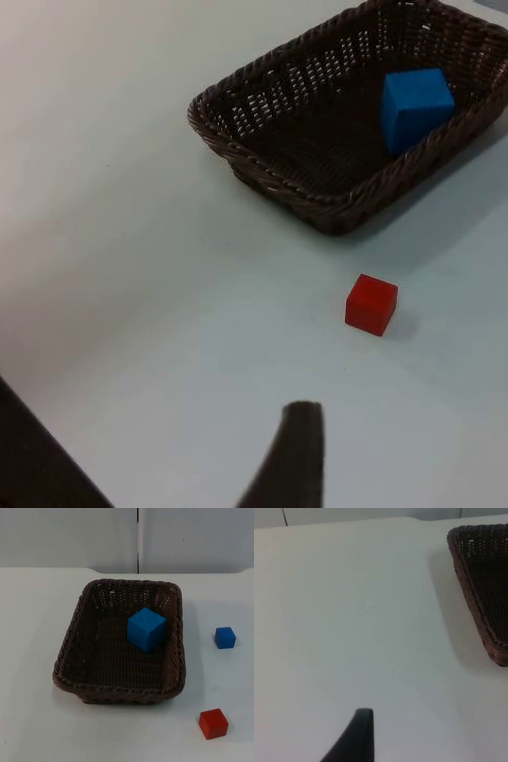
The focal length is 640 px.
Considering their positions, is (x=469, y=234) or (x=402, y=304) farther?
(x=469, y=234)

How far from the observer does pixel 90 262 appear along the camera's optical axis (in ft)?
1.77

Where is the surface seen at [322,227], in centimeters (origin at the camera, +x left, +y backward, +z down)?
(-5.6, -52.2, -2.1)

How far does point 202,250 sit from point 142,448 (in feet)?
0.58

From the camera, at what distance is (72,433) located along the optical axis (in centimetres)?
43.4

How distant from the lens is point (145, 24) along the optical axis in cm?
80.2

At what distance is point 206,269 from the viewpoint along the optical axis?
1.723 ft

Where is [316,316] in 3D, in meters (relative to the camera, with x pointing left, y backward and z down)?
(-0.047, -0.485, 0.047)

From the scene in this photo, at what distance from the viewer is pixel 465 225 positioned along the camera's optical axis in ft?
1.76

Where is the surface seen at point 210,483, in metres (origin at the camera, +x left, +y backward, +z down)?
(0.027, -0.403, 0.143)

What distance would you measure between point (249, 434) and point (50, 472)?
12.8 cm

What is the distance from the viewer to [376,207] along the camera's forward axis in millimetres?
527

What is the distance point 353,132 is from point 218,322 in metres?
0.24

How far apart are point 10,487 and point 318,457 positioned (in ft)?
1.24

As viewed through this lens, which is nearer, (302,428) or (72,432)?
(302,428)

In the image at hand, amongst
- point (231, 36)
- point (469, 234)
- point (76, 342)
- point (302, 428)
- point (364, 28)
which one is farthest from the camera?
point (231, 36)

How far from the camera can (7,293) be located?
1.716 feet

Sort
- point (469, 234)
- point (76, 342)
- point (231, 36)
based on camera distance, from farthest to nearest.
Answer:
point (231, 36)
point (469, 234)
point (76, 342)

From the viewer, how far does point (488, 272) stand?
501 millimetres

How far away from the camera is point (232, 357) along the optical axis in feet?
1.53

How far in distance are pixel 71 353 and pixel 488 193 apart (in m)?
0.37

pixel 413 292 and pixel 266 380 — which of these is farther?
pixel 413 292

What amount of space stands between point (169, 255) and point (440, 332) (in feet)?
0.74
